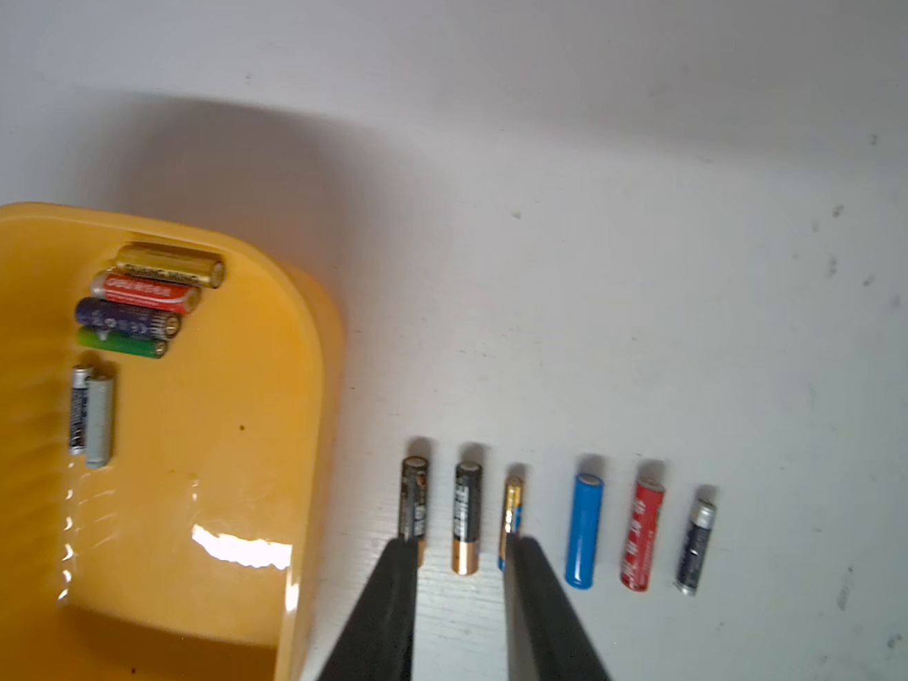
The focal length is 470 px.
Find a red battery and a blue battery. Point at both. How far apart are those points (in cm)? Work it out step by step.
Red battery: pixel (637, 561), depth ≈ 22.1 cm
Blue battery: pixel (586, 514), depth ≈ 22.1 cm
Gap in the image plane ≈ 3.2 cm
Depth gap = 22.1 − 22.1 = 0.0 cm
Distance = √(gap in the image plane² + depth gap²) = √(3.2² + 0.0²) = 3.2 cm
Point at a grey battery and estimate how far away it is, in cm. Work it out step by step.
Position in the image: (701, 511)
Edge pixels: (684, 593), (705, 501)
Size in pixels = √((705 − 684)² + (593 − 501)²) = 94 px
True size ≈ 4.4 cm
Distance from the camera = focal length × true size / size in pixels = 470 × 4.4 / 94 = 22.0 cm
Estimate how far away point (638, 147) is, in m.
0.22
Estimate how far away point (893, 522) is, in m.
0.22
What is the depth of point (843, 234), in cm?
21.9
